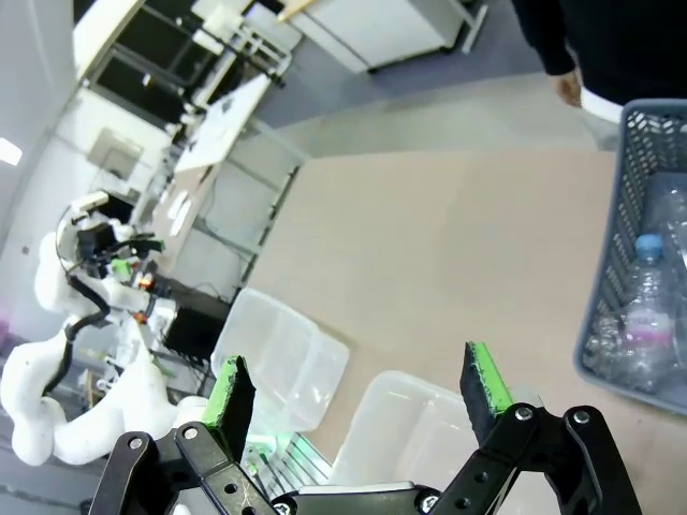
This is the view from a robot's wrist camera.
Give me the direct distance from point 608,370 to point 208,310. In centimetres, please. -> 193.4 cm
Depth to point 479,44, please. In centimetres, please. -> 205.1 cm
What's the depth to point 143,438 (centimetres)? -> 9.0 cm
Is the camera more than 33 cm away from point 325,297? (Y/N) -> Y
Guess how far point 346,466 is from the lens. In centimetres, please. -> 46.4 cm
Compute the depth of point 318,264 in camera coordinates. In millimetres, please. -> 851 mm
